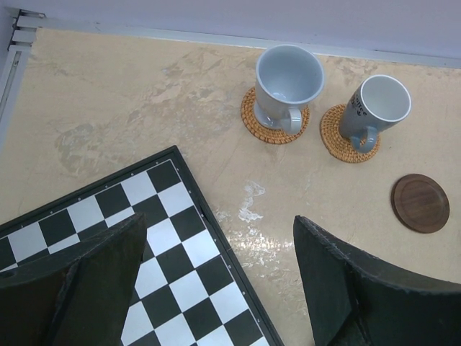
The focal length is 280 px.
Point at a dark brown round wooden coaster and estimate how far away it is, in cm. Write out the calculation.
Pixel: (418, 198)
Endpoints: (397, 181), (442, 226)
Span in pixels = sqrt((442 - 397)^2 + (226 - 181)^2) = 64 px
True span ≈ 9.0 cm
Distance from the camera = focal length * true span / span in pixels = 280 * 9.0 / 64 = 39.4 cm
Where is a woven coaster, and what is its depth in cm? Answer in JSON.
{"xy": [271, 136], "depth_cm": 42.3}
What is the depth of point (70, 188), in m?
0.375
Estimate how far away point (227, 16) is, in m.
0.462
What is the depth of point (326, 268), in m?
0.097
